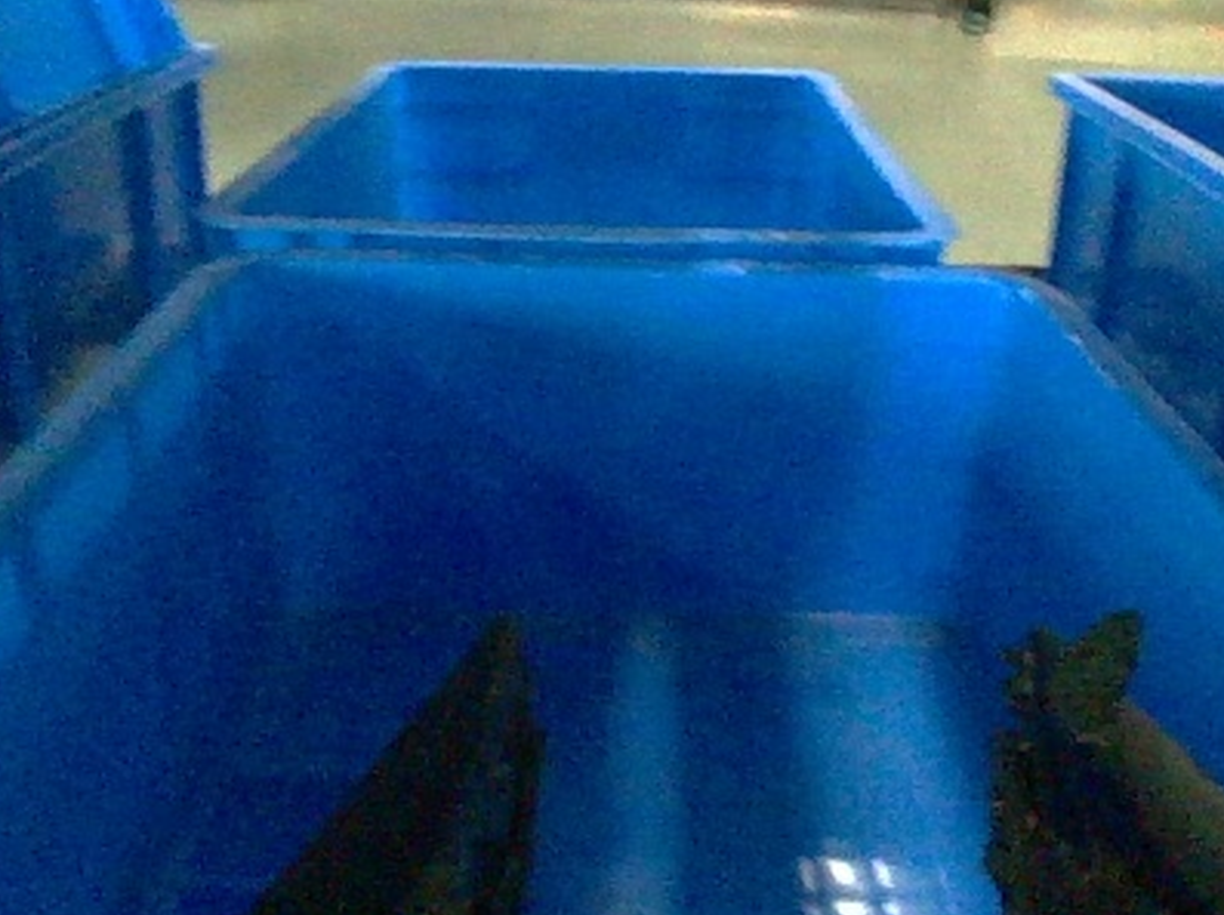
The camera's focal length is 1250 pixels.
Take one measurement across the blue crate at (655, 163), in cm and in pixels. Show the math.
Real size ≈ 31.5 cm
Endpoints: (273, 156), (899, 168)
Apparent size = √((899 - 273)² + (168 - 156)²) = 626 px
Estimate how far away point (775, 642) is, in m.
0.520
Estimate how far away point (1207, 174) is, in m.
0.649
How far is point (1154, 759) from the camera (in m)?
0.083
